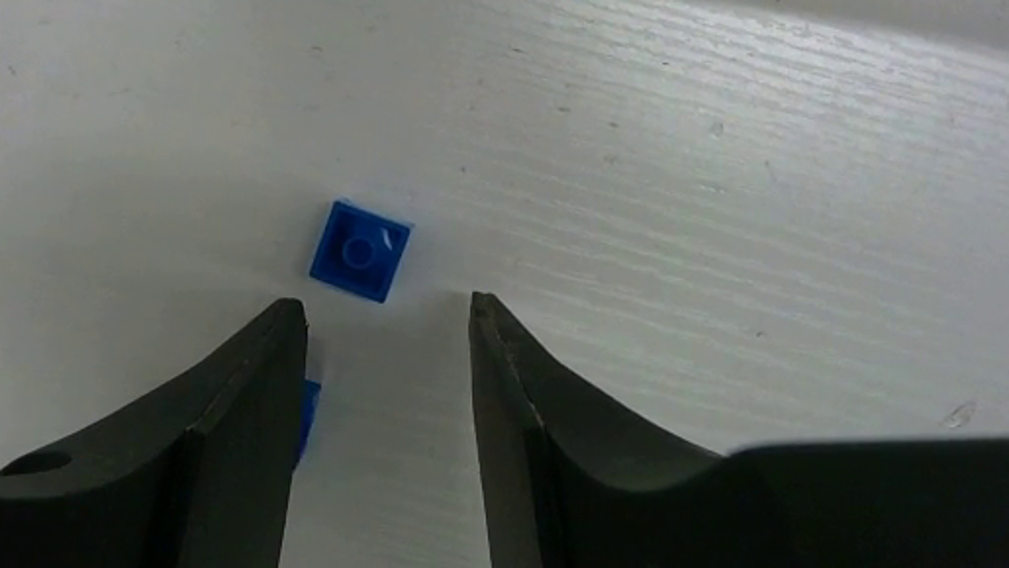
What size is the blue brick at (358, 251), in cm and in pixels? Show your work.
Real size ~ 1.6 cm
Edges: (345, 290), (373, 213)
Apparent size = sqrt((373 - 345)**2 + (290 - 213)**2) = 82 px
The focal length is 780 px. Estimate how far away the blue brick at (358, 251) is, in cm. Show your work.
Distance from the camera = focal length * real size / apparent size = 780 * 1.6 / 82 = 15.2 cm
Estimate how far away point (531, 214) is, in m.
0.15
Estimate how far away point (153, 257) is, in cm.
16.1
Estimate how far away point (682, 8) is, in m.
0.15
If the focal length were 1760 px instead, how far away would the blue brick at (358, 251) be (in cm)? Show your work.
Distance from the camera = focal length * real size / apparent size = 1760 * 1.6 / 82 = 34.3 cm
